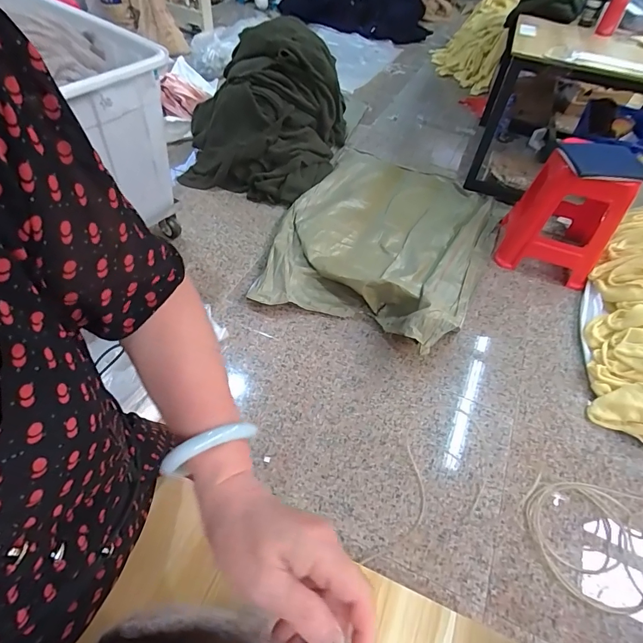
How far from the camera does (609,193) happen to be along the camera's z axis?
153.2cm

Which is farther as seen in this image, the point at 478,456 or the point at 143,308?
the point at 478,456

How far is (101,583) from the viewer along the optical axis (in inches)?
13.61

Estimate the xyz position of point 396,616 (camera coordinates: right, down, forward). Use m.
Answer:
(0.086, 0.336, 0.446)

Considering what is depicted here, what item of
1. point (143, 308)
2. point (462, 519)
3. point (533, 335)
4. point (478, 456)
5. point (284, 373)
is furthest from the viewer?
point (533, 335)

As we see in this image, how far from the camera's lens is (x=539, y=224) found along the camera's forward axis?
5.775 feet

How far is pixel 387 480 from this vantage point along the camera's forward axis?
3.995ft

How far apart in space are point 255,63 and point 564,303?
6.143 feet

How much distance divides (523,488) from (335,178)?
1.713m

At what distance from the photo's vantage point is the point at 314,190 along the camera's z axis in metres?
2.069

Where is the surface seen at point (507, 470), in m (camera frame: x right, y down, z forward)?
(0.598, 0.481, 1.259)

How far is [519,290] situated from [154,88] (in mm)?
1644

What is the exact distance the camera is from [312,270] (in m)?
1.703

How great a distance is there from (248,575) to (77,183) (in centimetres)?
23.8

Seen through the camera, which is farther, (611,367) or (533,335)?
(533,335)

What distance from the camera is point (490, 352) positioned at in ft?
5.079

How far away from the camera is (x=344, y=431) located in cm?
130.8

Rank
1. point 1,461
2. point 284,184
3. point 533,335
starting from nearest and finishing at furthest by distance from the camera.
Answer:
point 1,461 < point 533,335 < point 284,184

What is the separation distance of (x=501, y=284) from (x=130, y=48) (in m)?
1.724

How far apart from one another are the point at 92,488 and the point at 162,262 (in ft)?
0.549

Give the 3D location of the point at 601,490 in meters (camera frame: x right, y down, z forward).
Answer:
(0.875, 0.528, 1.223)

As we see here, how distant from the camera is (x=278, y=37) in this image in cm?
189.1

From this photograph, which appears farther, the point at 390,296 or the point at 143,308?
the point at 390,296
